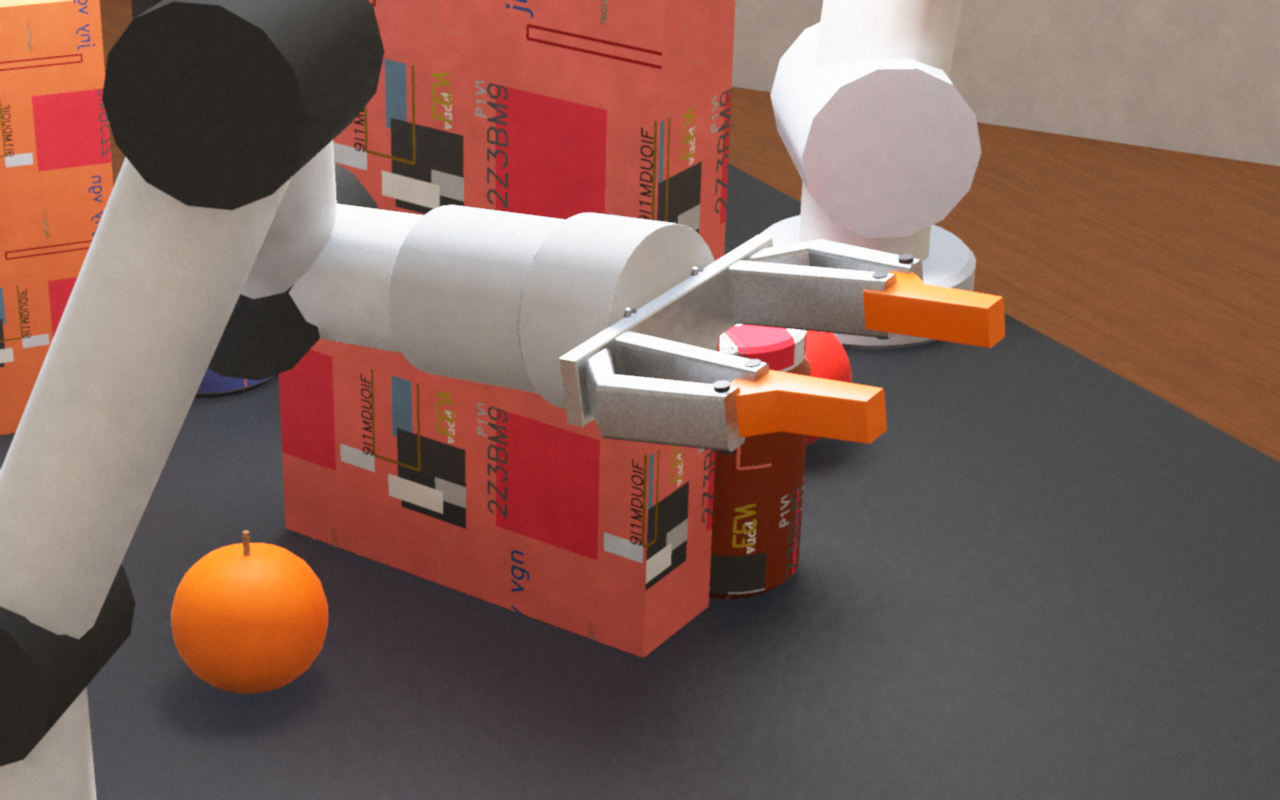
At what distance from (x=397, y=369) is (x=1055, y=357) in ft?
1.362

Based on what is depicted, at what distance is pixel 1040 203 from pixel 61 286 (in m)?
3.158

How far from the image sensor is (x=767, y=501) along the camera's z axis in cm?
97.2

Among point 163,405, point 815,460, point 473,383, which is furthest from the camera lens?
point 815,460

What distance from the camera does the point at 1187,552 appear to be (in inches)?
41.05

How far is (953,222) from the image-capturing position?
399.4cm

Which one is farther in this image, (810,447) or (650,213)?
(810,447)

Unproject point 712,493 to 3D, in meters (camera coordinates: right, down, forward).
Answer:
(0.030, 0.039, 0.963)

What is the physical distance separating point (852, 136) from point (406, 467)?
334 millimetres

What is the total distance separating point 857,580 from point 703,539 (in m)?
0.084

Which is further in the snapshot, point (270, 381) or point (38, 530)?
point (270, 381)

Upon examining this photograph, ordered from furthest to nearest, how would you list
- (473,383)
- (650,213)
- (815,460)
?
(815,460), (473,383), (650,213)

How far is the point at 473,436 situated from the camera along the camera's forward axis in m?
0.957

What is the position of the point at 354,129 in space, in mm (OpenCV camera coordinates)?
(-114, -108, 934)

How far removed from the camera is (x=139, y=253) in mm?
639

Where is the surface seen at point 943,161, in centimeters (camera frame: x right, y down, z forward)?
(15.6, -12.3, 120.2)

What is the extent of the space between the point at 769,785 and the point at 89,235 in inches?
17.28

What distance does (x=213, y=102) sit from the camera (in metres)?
0.604

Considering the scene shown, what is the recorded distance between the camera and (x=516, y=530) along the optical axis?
96.3 centimetres

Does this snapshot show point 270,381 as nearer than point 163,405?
No

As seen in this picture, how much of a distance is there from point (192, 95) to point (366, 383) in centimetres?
38.3

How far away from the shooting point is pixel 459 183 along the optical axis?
91.4cm

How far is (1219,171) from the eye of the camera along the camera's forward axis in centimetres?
426.7
